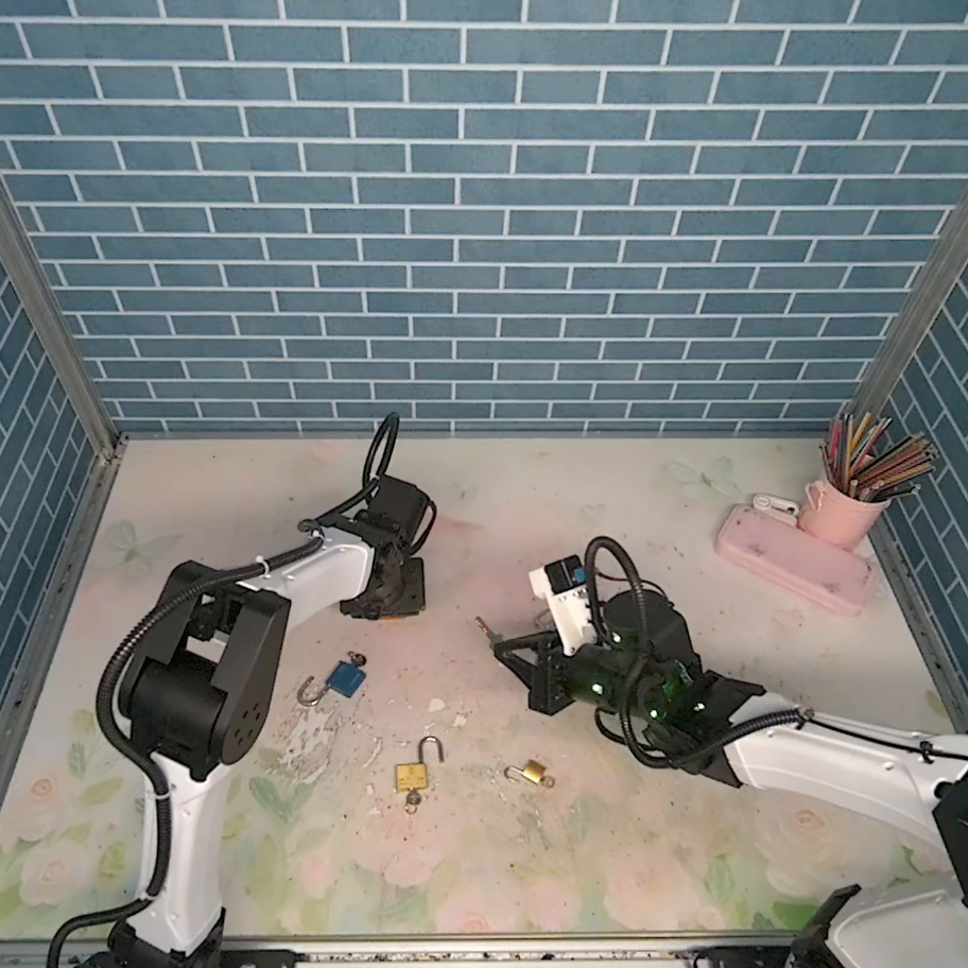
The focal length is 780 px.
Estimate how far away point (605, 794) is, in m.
0.88
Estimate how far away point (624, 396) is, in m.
1.22
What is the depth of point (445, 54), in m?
0.84
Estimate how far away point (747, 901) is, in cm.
81.3
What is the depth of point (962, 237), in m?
0.99
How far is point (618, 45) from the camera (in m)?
0.83
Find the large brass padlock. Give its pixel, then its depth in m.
(409, 776), 0.890 m
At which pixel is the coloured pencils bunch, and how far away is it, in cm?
(860, 454), 105.2 cm
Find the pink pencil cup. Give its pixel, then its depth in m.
(848, 523), 1.059 m
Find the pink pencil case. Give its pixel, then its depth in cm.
(779, 550), 108.0 cm
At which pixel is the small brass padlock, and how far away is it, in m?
(535, 772), 0.892 m
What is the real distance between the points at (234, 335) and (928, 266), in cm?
95.5
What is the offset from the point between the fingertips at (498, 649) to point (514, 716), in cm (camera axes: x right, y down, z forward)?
2.5, 9.9, 9.6
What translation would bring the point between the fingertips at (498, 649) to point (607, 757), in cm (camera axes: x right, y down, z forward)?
13.1, 13.7, 6.4
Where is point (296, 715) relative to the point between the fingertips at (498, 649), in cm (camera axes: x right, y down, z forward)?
-23.6, 9.8, 9.5
